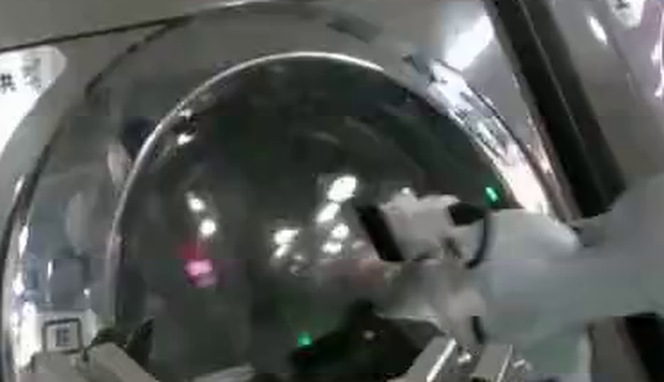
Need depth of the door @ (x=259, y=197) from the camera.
About 57.1 cm
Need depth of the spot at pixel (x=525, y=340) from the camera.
About 40.4 cm
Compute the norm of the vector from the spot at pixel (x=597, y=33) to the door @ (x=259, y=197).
About 48.4 cm
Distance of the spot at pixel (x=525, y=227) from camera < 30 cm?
No
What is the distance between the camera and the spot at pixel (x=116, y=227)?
About 48.1 cm
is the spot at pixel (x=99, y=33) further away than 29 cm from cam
Yes
